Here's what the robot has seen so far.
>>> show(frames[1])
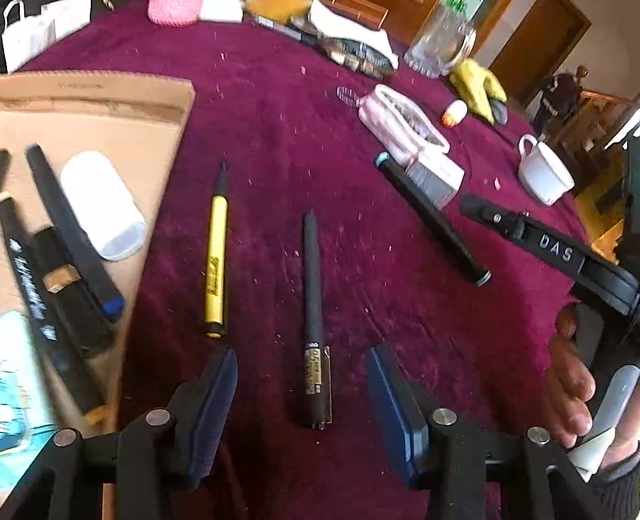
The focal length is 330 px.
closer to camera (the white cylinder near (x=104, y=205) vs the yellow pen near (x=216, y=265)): white cylinder
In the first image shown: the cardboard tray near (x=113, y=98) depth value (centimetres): 19.7
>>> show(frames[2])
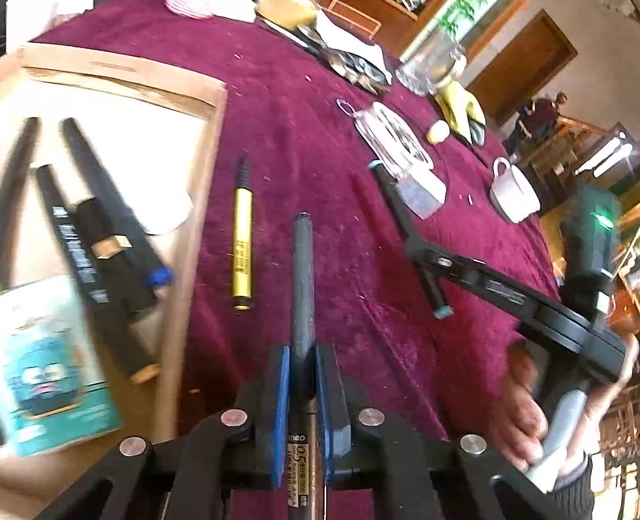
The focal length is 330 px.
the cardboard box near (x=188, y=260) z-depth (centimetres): 14.7
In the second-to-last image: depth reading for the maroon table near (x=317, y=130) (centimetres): 29.3
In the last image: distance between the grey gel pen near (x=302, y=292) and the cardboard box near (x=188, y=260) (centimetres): 5.8
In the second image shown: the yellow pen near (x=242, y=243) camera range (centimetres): 21.0
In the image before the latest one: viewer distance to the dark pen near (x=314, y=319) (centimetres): 18.0
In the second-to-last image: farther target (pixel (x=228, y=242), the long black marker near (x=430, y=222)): long black marker near (x=430, y=222)
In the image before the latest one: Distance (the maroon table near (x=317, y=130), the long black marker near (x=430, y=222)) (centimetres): 13.2
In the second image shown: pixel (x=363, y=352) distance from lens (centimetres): 22.5
